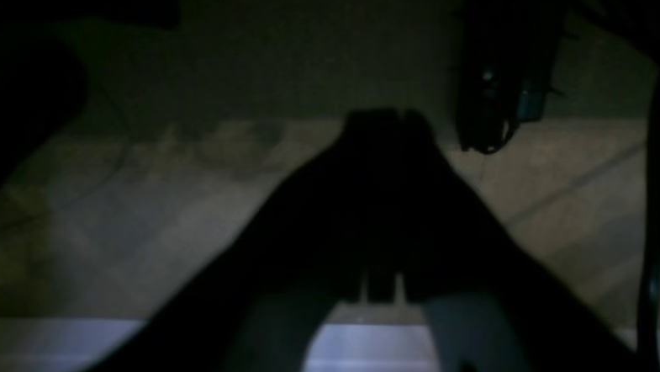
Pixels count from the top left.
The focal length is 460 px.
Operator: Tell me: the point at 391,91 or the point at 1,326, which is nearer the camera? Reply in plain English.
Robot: From the camera's viewpoint, the closer of the point at 391,91 and the point at 1,326 is the point at 391,91.
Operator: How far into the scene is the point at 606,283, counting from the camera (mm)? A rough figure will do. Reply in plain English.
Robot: In camera coordinates, the point at 606,283 has a depth of 947 mm.
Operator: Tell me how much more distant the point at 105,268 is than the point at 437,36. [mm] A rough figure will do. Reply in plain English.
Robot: The distance from the camera to the point at 105,268 exceeds that to the point at 437,36 by 454 mm.
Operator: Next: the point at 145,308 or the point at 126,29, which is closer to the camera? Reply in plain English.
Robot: Depth-wise, of the point at 145,308 and the point at 126,29, the nearer is the point at 126,29.
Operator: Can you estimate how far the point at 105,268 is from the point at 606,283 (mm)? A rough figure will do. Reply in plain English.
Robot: Straight-line distance, the point at 606,283 to the point at 105,268: 1106 mm.
